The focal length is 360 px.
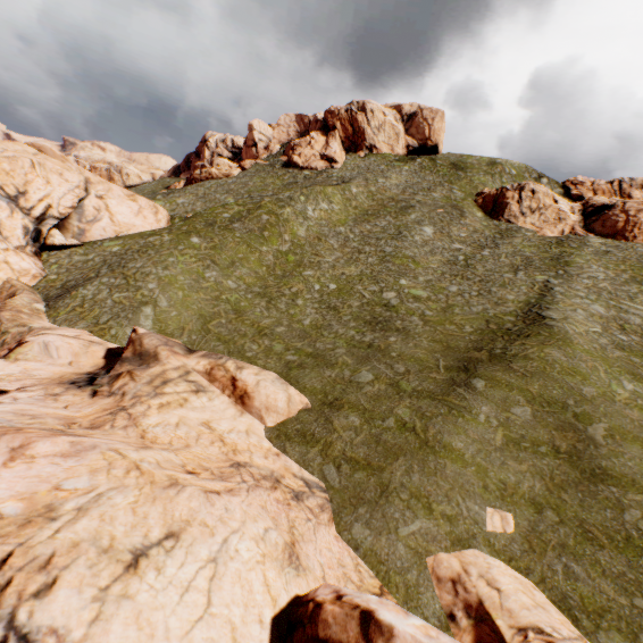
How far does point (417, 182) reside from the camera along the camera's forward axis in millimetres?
65268

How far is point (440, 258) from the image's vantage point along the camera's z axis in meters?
41.1

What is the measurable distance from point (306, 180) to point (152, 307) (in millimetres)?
50706

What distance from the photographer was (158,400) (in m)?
16.7

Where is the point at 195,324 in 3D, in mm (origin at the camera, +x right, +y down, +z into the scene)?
(-9376, 216, 27555)

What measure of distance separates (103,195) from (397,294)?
32.4m

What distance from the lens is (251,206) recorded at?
149 feet

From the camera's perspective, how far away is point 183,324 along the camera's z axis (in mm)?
27172

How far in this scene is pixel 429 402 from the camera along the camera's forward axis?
1932 centimetres

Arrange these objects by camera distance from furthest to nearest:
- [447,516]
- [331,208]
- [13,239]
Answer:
1. [331,208]
2. [13,239]
3. [447,516]

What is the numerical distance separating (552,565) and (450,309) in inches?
825

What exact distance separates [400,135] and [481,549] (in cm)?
8146

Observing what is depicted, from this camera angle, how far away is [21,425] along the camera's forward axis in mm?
12344

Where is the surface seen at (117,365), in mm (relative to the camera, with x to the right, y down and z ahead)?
(-10769, 2319, 19529)

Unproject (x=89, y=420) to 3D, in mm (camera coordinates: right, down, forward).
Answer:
(-9110, 3909, 14481)

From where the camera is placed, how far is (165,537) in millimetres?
8166

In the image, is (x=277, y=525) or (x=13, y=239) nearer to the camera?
(x=277, y=525)

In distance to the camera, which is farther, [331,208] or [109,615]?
[331,208]

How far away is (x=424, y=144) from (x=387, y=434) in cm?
7776

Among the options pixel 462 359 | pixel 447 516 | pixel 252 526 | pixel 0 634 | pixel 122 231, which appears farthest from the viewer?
pixel 122 231

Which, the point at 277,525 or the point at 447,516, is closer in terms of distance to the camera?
the point at 277,525

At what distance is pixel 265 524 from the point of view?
10.1 metres

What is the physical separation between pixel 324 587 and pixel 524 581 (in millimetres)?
7403
